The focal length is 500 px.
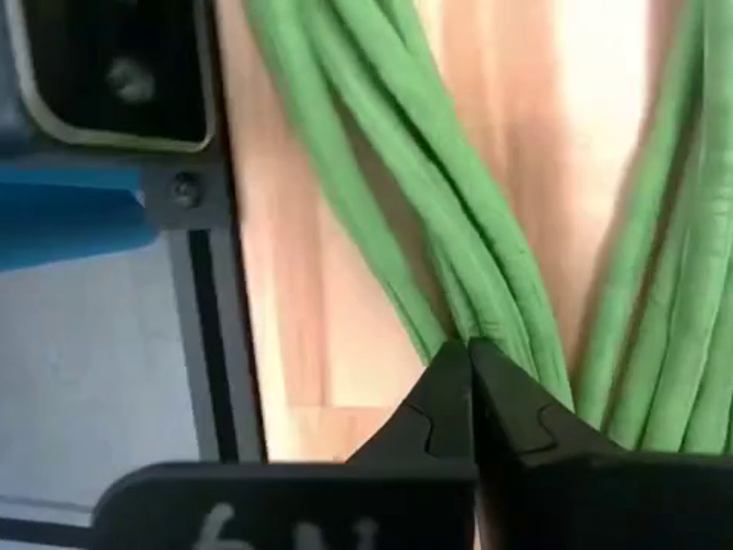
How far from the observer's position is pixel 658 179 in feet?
0.327

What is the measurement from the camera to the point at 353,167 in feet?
0.377

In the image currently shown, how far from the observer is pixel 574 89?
10.2 centimetres

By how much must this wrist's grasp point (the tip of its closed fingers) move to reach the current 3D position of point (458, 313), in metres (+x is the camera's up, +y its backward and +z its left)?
(0.010, -0.005, -0.001)

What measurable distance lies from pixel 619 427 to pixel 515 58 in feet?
0.290

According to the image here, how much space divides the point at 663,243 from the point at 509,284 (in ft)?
0.117

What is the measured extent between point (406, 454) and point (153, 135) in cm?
9.0

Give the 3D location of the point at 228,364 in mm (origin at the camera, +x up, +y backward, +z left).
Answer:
(-25, -140, 38)

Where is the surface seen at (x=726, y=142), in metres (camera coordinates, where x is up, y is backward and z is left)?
(0.026, -0.090, -0.071)

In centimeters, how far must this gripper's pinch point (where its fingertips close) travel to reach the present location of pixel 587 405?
3.4

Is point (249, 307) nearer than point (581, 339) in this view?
No

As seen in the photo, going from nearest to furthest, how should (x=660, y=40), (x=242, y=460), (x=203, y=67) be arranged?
(x=660, y=40) < (x=203, y=67) < (x=242, y=460)

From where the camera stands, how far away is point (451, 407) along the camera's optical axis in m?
0.072

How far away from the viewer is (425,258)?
118mm

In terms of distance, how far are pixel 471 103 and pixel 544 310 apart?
0.050 m

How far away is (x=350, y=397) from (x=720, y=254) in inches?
3.67

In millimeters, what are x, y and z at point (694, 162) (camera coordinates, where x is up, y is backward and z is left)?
(24, -98, -69)

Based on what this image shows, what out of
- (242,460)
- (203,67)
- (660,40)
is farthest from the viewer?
(242,460)

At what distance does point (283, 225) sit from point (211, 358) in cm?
4.4

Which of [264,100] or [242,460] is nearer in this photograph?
[264,100]

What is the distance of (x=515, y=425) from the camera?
0.066 metres

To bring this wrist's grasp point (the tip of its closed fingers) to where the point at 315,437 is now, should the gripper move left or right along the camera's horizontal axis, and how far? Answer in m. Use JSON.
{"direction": "left", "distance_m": 0.035}

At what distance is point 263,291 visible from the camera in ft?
0.435

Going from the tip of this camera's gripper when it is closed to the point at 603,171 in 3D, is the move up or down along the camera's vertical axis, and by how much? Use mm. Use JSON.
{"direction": "up", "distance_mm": 42}

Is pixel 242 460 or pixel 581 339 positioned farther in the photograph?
pixel 242 460

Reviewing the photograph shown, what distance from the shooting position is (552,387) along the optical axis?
0.110 meters

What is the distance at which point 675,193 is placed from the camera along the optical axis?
3.98 inches
